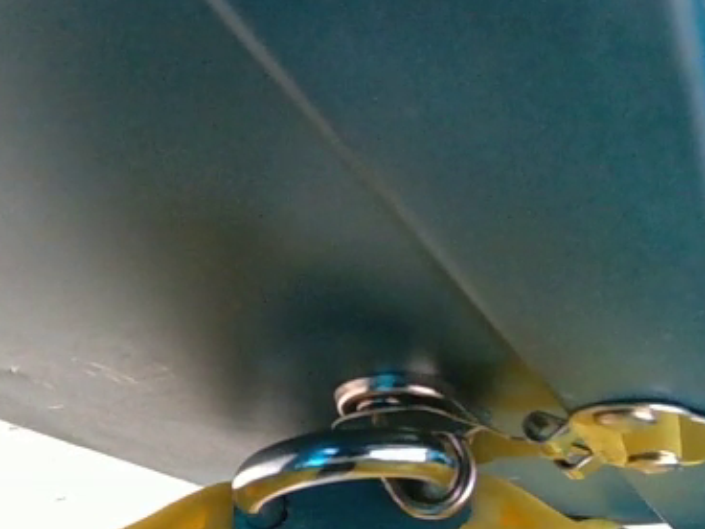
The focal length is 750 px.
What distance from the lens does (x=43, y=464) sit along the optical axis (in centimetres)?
16.9

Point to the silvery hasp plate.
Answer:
[644, 432]

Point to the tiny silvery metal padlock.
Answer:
[359, 468]

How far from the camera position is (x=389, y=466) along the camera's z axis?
0.066 meters

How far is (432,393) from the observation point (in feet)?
0.242

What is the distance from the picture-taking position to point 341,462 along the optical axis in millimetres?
66

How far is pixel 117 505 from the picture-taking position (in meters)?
0.183

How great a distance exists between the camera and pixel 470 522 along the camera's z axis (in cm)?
8.0

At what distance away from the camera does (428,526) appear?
0.254 feet
